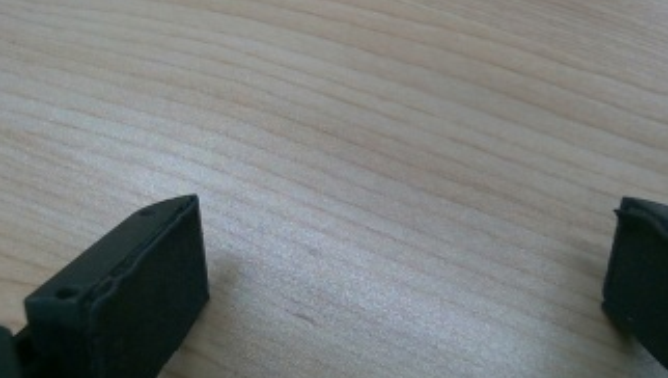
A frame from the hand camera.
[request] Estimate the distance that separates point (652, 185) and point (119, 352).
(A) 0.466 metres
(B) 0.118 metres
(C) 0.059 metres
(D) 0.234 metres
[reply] (B)
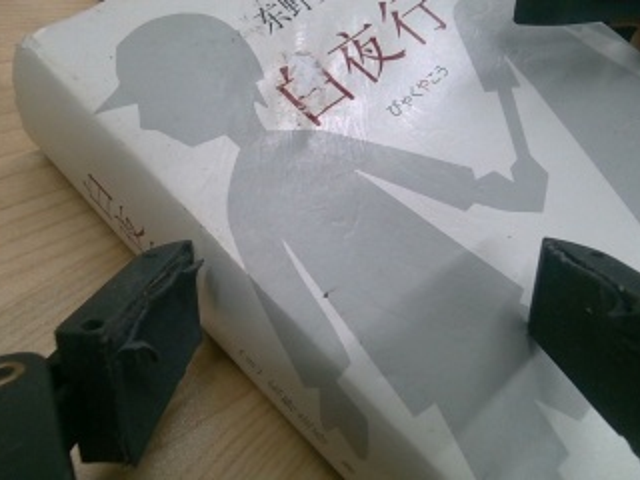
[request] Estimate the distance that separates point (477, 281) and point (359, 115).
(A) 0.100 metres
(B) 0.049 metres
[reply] (B)
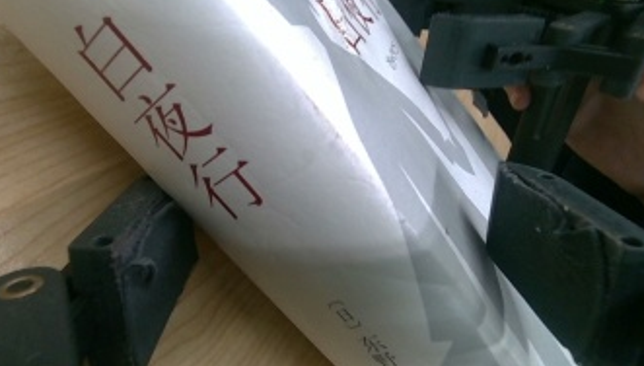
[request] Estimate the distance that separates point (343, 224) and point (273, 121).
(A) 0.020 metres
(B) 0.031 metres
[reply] (A)
